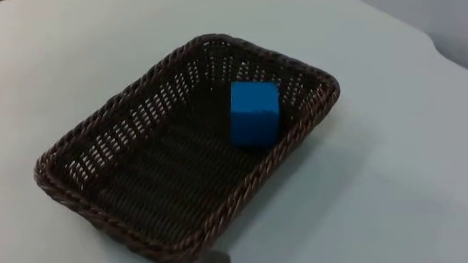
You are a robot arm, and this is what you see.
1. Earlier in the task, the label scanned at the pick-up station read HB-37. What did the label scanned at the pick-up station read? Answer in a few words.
It read HB-37.
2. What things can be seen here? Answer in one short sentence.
A dark brown woven basket with a blue block in it sits on a pale surface.
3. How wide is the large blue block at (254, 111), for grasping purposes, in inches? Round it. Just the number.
2
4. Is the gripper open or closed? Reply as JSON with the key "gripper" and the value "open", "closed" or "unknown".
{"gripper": "unknown"}
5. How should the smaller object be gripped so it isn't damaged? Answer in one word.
Gently
